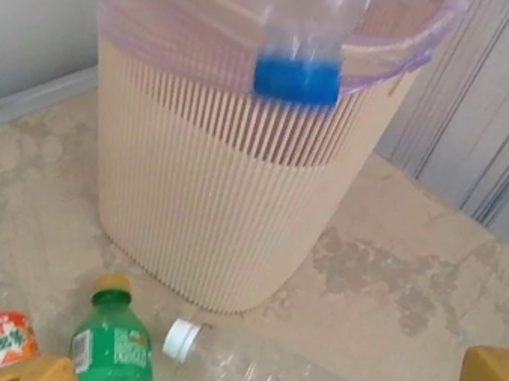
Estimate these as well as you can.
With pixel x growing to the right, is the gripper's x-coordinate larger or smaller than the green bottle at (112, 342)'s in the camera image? larger
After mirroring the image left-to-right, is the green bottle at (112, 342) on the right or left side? right
